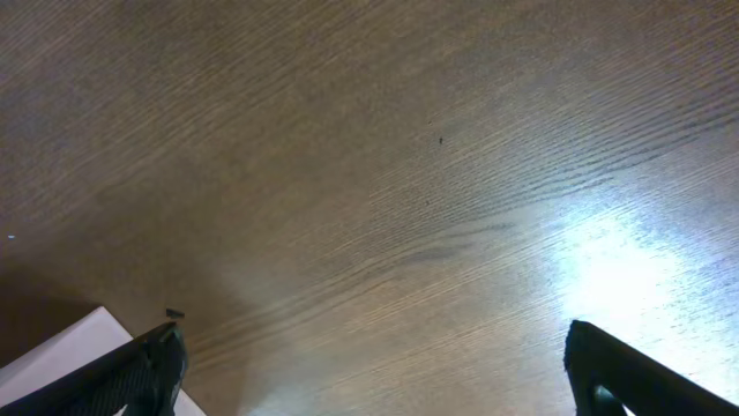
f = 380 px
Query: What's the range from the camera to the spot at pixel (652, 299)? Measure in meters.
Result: 0.300 m
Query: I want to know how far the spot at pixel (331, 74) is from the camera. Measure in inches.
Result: 10.2 in
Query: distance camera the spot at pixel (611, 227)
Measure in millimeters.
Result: 282 mm
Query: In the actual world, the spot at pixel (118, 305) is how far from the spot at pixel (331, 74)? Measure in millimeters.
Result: 278 mm
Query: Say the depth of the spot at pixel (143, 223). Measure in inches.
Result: 12.0 in
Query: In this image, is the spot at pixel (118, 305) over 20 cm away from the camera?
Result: Yes
